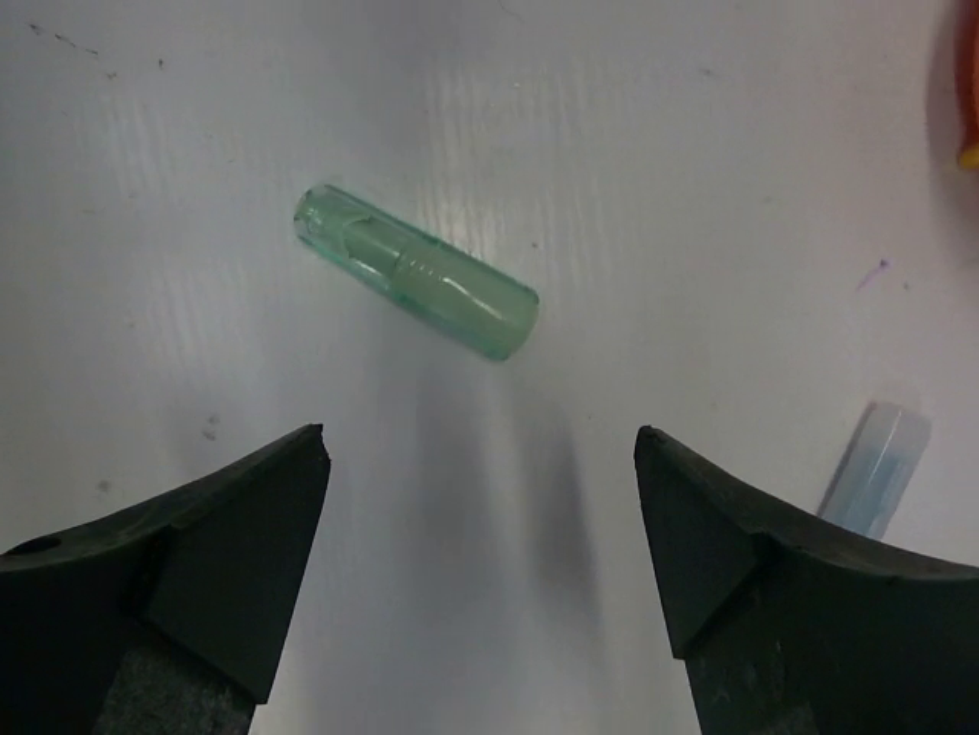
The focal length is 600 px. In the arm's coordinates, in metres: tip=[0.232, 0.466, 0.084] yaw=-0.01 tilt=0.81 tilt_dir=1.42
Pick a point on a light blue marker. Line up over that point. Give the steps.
Light blue marker: pixel (875, 467)
Where the gripper would land: (462, 404)
Gap right in the image ≈ 0.155 m
Gap up in the image ≈ -0.025 m
Image right, in the arm's axes = (cos(yaw), sin(yaw)) = (cos(-0.01), sin(-0.01)) = (1.000, -0.010)
Image up, in the arm's axes = (-sin(yaw), cos(yaw)) = (0.010, 1.000)
Move = gap right × image right + gap up × image up = 0.155 × (1.000, -0.010) + (-0.025) × (0.010, 1.000) = (0.155, -0.027) m
Target = tip + move = (0.232, 0.466) + (0.155, -0.027) = (0.387, 0.439) m
Distance to move = √(0.155² + (-0.027)²) = 0.157 m
Already lined up (within 0.02 m)? 0.157 ≥ 0.02, so no
